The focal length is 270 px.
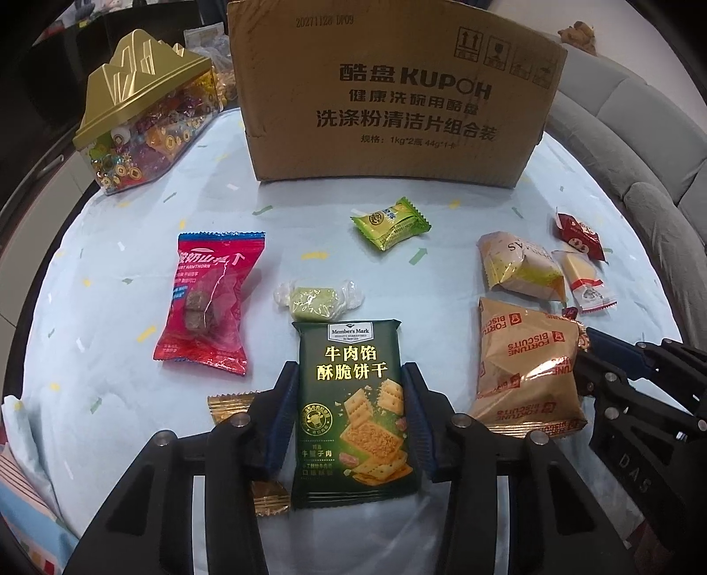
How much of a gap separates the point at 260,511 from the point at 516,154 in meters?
0.288

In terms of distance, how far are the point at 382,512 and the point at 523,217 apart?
0.228 m

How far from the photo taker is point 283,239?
0.166m

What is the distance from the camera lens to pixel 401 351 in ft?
0.428

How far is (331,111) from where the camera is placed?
147 mm

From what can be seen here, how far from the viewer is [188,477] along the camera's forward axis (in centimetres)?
6.1

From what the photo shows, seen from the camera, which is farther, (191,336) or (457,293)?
(457,293)

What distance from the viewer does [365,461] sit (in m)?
0.095

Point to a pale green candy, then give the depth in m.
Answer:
[316, 300], 0.135 m

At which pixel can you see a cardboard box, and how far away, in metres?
[393, 101], 0.142 metres

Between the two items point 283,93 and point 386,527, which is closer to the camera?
point 386,527

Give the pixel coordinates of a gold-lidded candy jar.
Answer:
(142, 115)

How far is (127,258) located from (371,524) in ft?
0.789

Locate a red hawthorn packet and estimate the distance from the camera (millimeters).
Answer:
[208, 305], 115 millimeters

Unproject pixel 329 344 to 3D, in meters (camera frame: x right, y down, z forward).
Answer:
(-0.009, 0.019, 0.120)

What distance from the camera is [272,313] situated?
0.459 ft

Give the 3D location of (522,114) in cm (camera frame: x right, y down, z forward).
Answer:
(12.9, -13.9, 13.6)

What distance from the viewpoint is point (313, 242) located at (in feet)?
0.542

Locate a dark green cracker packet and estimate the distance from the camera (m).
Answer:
(354,407), 0.106 m

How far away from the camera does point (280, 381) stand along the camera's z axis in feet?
0.332

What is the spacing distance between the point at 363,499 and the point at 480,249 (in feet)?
0.511
